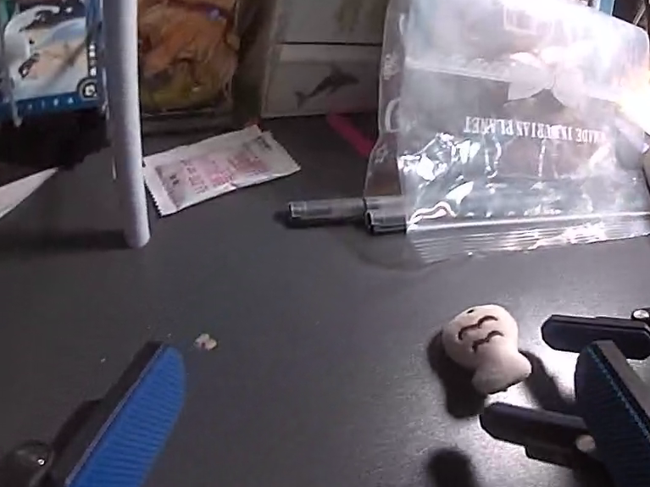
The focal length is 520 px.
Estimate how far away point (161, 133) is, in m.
0.293
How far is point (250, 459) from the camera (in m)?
0.178
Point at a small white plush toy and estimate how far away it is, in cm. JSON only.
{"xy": [478, 337], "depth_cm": 22.6}
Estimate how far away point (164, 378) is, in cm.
10.5
